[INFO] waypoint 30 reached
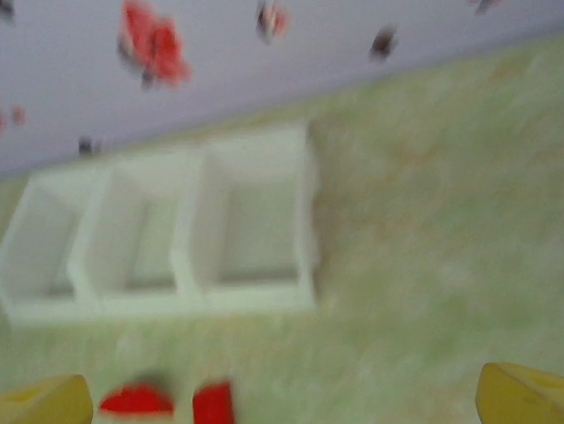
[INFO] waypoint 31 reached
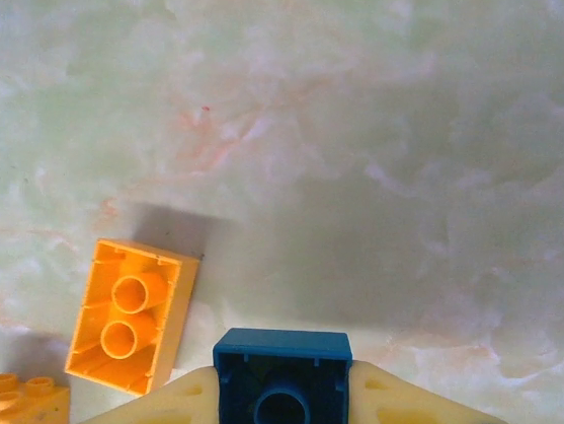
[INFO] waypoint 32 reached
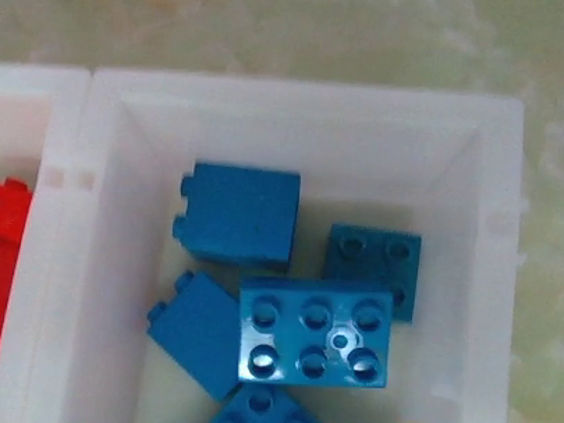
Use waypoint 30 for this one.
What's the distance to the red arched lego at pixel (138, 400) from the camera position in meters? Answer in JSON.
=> {"answer_m": 0.360}
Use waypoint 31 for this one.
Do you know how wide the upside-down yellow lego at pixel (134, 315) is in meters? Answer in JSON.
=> {"answer_m": 0.035}
